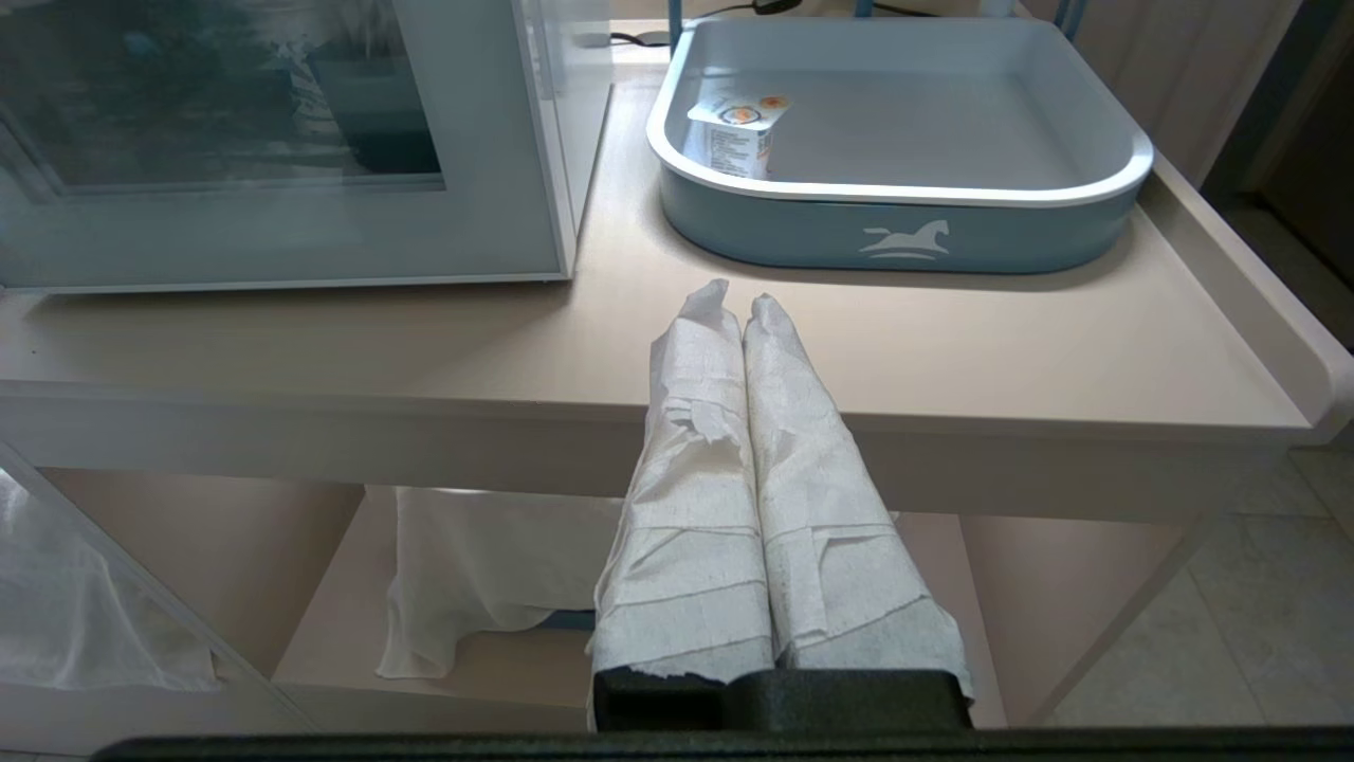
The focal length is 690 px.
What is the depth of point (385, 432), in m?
0.42
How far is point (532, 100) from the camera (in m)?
0.37
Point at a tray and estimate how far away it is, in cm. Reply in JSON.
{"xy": [961, 151], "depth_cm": 58.9}
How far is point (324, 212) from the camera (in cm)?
42.0
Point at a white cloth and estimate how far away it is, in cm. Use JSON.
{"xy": [91, 636], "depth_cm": 79.4}
